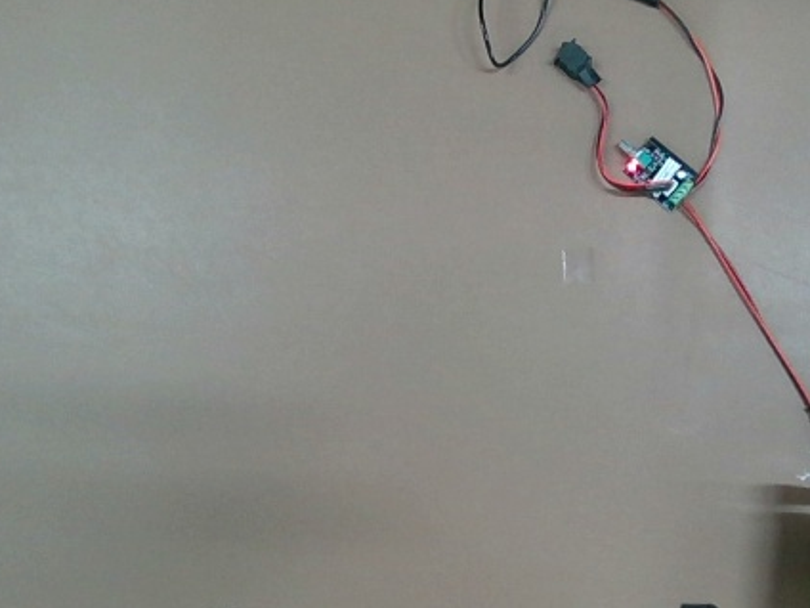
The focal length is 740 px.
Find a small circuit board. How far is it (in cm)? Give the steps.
Location: (652, 163)
Edge pixels: (624, 141), (687, 195)
Apparent size = √((687 − 624)² + (195 − 141)²) = 83 px
Actual size ≈ 6.4 cm
Depth = focal length × actual size ÷ apparent size = 740 × 6.4 ÷ 83 = 57.1 cm
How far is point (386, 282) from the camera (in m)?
0.577
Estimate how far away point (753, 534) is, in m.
0.591
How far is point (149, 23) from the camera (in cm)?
56.5
